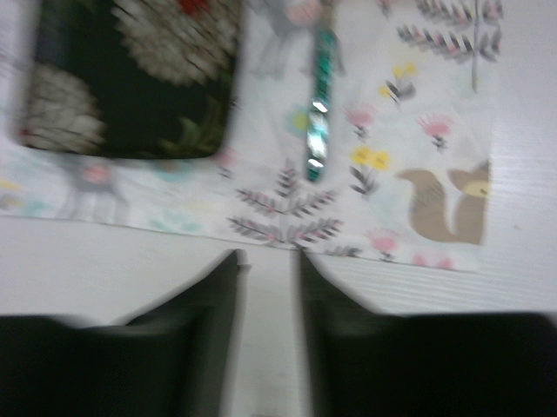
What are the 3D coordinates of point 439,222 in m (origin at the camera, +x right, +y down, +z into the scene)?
(0.116, 0.009, 0.250)

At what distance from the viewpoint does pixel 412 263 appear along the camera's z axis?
0.251 m

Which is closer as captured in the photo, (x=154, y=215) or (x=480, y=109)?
(x=480, y=109)

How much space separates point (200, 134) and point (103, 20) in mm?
148

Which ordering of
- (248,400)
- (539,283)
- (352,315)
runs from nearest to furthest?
(352,315), (539,283), (248,400)

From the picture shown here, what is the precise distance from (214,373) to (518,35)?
0.301 m

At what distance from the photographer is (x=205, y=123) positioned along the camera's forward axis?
10.56 inches

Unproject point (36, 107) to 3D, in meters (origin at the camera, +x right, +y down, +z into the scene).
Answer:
(-0.213, -0.091, 0.297)

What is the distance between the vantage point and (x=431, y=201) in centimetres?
25.1

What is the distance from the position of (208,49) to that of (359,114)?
0.133 meters

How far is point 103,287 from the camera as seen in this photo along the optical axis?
29.6 centimetres

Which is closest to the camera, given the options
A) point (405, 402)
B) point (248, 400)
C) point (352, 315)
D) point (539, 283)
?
point (405, 402)

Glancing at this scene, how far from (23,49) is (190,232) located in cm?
24.2

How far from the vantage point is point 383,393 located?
1.31 inches

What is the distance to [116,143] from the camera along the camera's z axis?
28.7cm

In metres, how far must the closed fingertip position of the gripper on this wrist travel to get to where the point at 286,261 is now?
0.121

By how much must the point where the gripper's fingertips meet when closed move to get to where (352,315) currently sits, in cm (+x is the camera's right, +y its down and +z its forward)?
(2.1, 0.5, -7.1)

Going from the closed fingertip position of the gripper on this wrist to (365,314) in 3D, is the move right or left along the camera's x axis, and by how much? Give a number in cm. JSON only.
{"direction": "right", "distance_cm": 2.6}

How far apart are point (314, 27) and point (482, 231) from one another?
0.201 m

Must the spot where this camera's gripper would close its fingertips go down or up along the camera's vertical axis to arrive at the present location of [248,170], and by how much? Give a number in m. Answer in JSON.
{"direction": "up", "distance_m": 0.052}

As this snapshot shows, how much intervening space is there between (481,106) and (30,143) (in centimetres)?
36.3

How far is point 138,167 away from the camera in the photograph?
0.294 metres

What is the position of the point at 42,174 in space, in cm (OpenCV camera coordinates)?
(-21.8, -3.4, 31.1)

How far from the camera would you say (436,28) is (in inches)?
10.10

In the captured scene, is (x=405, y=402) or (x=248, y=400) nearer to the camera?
(x=405, y=402)

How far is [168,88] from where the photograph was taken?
28.5cm
